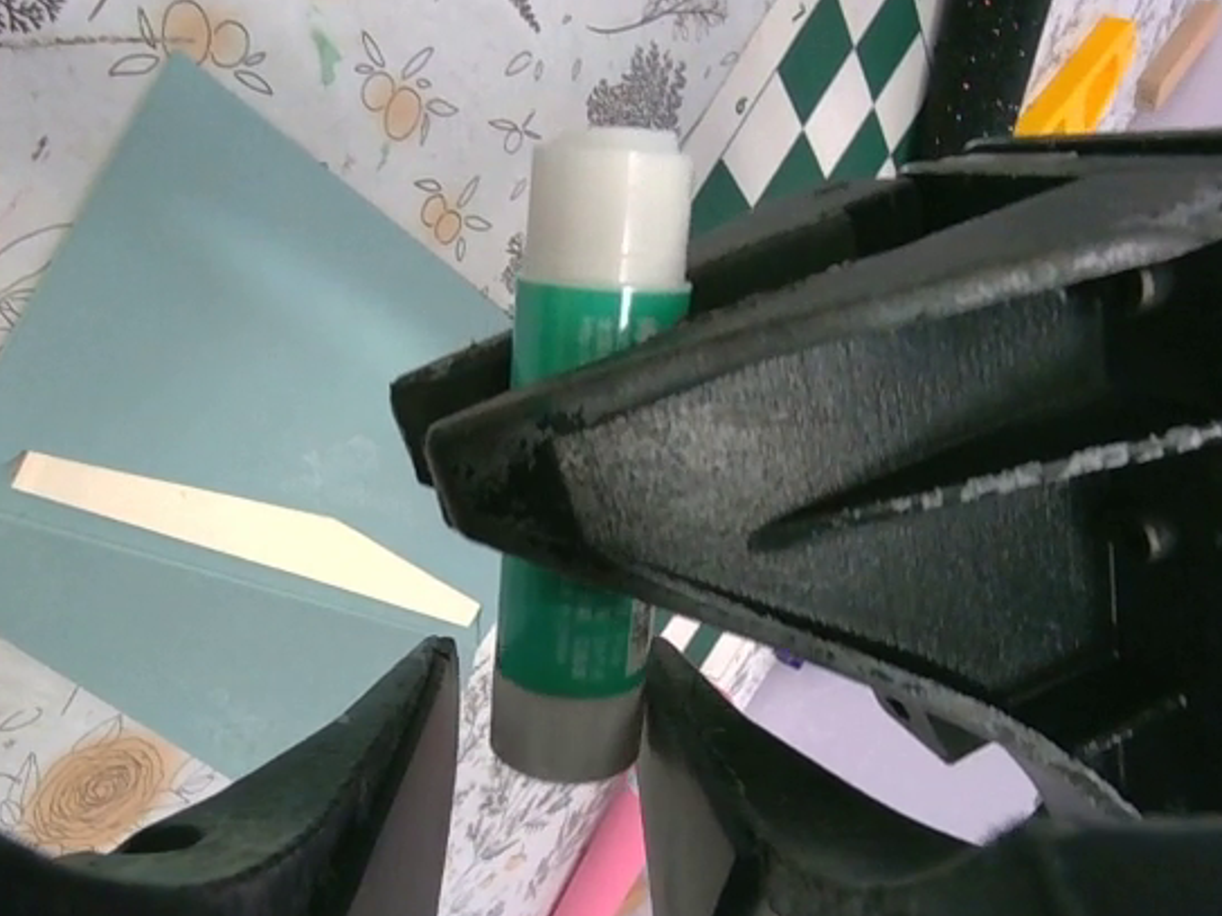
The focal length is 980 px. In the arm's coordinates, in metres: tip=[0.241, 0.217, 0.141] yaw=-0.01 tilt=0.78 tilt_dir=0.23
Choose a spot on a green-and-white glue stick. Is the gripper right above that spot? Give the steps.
Green-and-white glue stick: at (606, 228)
Spot straight below the gripper: (131, 335)
Offset right in the picture: about 0.001 m
Offset up in the picture: about 0.070 m
Picture right, in the arm's axes = (cos(yaw), sin(yaw)) = (cos(-0.01), sin(-0.01)) = (1.000, -0.010)
Picture up, in the arm's axes = (-sin(yaw), cos(yaw)) = (0.010, 1.000)
Move = offset right * picture right + offset up * picture up = 0.001 * (1.000, -0.010) + 0.070 * (0.010, 1.000) = (0.002, 0.070) m
Target = tip + move = (0.241, 0.217) + (0.002, 0.070) = (0.243, 0.287) m
Length of the move = sqrt(0.002^2 + 0.070^2) = 0.070 m
Lined up (within 0.02 m)? 0.070 >= 0.02, so no
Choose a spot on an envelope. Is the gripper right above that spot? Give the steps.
Envelope: at (217, 561)
Spot straight below the gripper: (131, 335)
Offset right in the picture: about 0.004 m
Offset up in the picture: about -0.074 m
Picture right, in the arm's axes = (cos(yaw), sin(yaw)) = (cos(-0.01), sin(-0.01)) = (1.000, -0.010)
Picture up, in the arm's axes = (-sin(yaw), cos(yaw)) = (0.010, 1.000)
Move = offset right * picture right + offset up * picture up = 0.004 * (1.000, -0.010) + (-0.074) * (0.010, 1.000) = (0.003, -0.074) m
Target = tip + move = (0.241, 0.217) + (0.003, -0.074) = (0.244, 0.143) m
Length of the move = sqrt(0.003^2 + (-0.074)^2) = 0.074 m
Lined up (within 0.02 m)? 0.074 >= 0.02, so no
